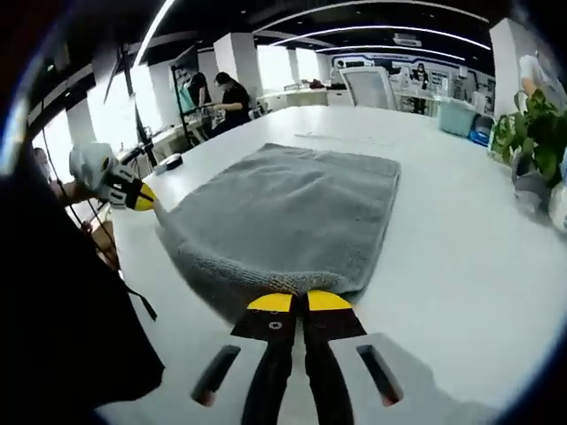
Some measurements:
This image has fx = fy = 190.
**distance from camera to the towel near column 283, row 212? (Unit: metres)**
0.256m

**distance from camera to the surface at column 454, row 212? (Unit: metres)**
0.200m

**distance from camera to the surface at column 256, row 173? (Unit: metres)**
0.361m

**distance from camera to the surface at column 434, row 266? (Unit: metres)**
0.150m

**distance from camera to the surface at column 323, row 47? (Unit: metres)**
5.038m

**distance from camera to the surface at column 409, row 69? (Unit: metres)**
3.698m

